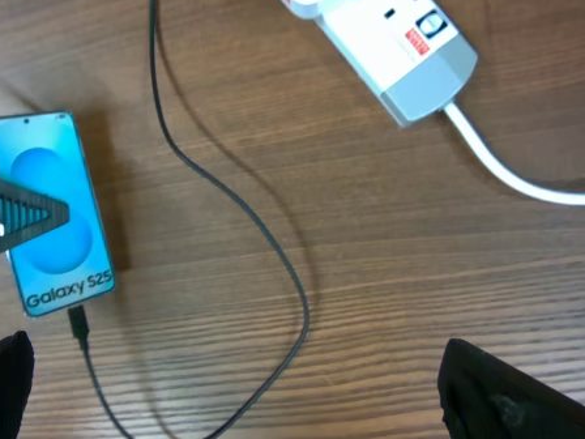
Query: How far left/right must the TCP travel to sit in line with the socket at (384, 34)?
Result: My estimate is 100 mm to the right.
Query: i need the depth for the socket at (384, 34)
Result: Roughly 290 mm.
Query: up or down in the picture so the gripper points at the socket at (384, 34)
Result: Camera frame says up.
